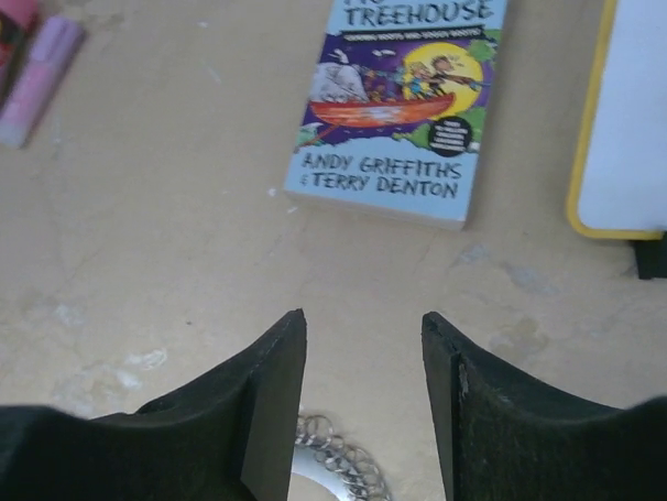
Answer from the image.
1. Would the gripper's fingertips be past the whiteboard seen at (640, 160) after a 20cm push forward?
Yes
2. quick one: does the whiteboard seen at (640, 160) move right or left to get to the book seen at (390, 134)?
left
